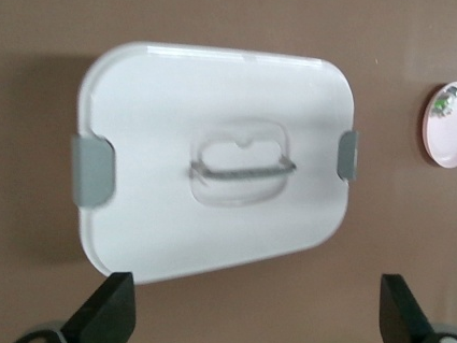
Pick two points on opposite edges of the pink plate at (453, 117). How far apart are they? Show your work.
Physical size: about 18.3 cm
Edge pixels: (446, 167), (456, 82)
Size in pixels = sqrt((456 - 446)^2 + (167 - 82)^2) = 86 px
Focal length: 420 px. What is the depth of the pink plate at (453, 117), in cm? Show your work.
Distance from the camera = focal length * physical size / size in pixels = 420 * 18.3 / 86 = 89.4 cm
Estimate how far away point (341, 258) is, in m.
0.78
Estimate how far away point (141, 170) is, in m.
0.40
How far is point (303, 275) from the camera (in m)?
0.73
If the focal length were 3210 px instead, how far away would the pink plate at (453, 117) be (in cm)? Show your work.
Distance from the camera = focal length * physical size / size in pixels = 3210 * 18.3 / 86 = 683.1 cm
